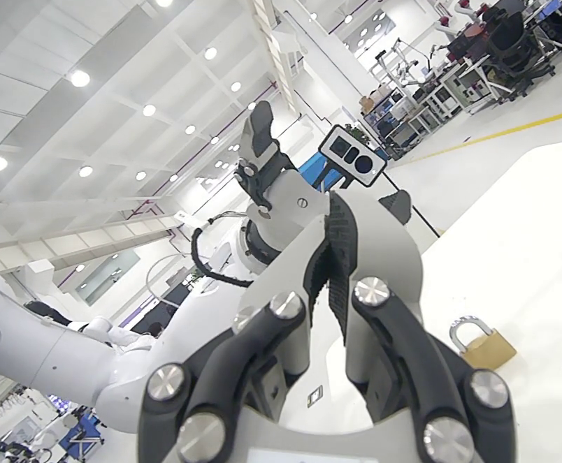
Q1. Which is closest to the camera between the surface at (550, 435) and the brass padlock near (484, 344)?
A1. surface at (550, 435)

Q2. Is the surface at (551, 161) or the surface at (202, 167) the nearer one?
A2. surface at (551, 161)

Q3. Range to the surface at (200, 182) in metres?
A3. 6.64

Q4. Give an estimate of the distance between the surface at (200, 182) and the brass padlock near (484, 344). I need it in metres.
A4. 6.65

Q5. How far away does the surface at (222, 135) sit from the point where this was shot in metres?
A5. 6.49

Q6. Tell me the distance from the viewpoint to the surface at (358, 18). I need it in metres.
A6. 5.80

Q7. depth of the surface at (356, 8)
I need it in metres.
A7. 5.78

